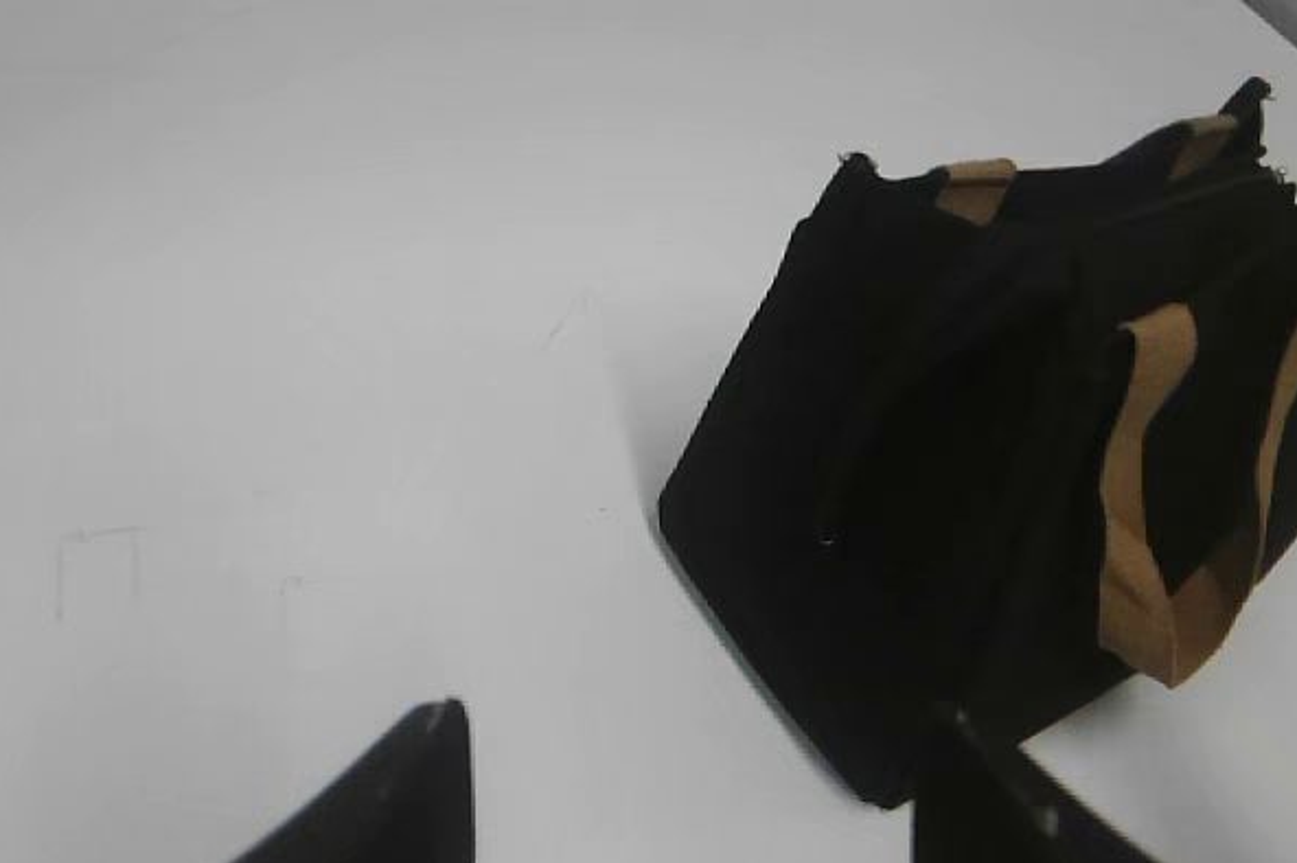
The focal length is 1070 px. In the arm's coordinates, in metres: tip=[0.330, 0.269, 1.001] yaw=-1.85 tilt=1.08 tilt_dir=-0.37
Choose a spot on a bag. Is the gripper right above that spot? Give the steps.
Bag: pixel (936, 504)
Where the gripper would land: below the picture
Gap right in the picture ≈ 0.090 m
Gap up in the picture ≈ 0.147 m
Picture right, in the arm's axes = (cos(yaw), sin(yaw)) = (cos(-1.85), sin(-1.85)) = (-0.276, -0.961)
Picture up, in the arm's axes = (-sin(yaw), cos(yaw)) = (0.961, -0.276)
Move = gap right × picture right + gap up × picture up = 0.090 × (-0.276, -0.961) + 0.147 × (0.961, -0.276) = (0.116, -0.127) m
Target = tip + move = (0.330, 0.269) + (0.116, -0.127) = (0.446, 0.142) m
Length of the move = √(0.116² + (-0.127)²) = 0.172 m
Lined up (within 0.02 m)? 0.172 ≥ 0.02, so no
